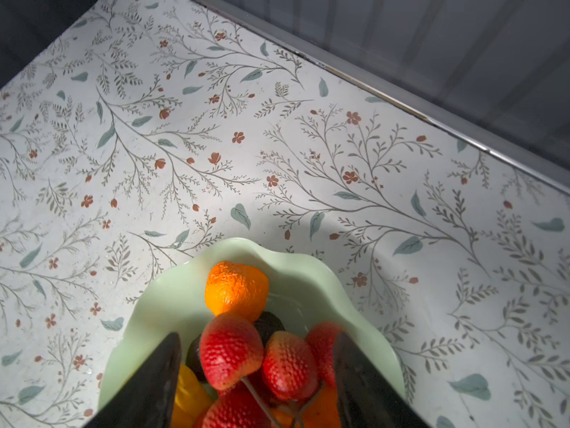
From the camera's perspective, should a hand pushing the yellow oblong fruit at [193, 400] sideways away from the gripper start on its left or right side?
right
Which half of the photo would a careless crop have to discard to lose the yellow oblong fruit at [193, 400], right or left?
left
